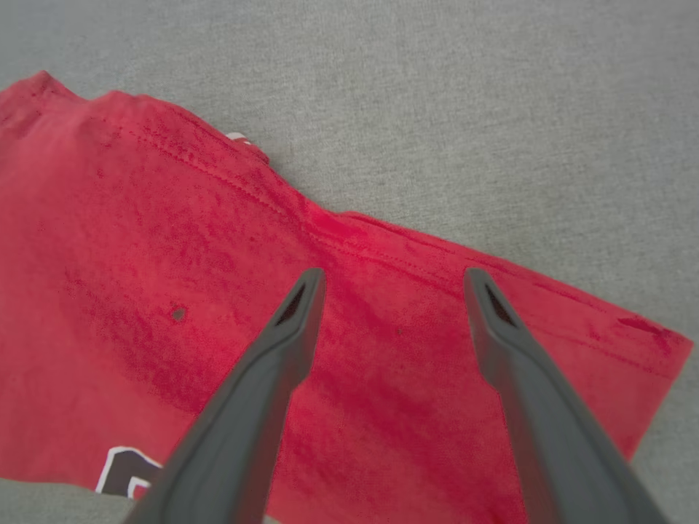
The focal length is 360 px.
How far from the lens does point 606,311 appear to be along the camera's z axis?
14.4cm

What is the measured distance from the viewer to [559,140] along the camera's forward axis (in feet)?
0.547

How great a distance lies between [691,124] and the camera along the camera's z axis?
15.7 cm

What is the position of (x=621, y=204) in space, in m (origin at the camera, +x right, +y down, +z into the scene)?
(0.129, -0.027, 0.155)

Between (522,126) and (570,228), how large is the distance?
58 millimetres

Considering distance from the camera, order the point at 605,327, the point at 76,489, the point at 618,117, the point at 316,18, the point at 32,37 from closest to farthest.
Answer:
1. the point at 605,327
2. the point at 618,117
3. the point at 76,489
4. the point at 316,18
5. the point at 32,37

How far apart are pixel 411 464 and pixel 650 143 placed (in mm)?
190

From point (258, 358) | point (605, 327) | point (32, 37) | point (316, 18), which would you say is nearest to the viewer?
point (258, 358)

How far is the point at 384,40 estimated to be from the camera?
0.653ft

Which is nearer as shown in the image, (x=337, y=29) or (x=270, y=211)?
(x=270, y=211)

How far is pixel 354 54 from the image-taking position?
200 millimetres

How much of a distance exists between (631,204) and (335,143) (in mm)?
149

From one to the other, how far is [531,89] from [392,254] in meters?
0.115

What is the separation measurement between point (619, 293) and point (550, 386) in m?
0.115

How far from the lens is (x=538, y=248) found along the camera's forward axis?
157mm

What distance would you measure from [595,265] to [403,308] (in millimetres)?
91

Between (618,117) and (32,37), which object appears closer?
(618,117)

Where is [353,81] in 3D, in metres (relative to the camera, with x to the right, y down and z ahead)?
(0.002, -0.099, 0.196)

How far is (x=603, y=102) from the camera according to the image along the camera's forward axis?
0.548 ft

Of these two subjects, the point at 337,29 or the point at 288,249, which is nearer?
the point at 288,249

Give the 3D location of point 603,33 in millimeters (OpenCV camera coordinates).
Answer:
(140, -127, 177)

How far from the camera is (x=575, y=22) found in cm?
18.1

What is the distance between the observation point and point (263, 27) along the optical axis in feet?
0.722
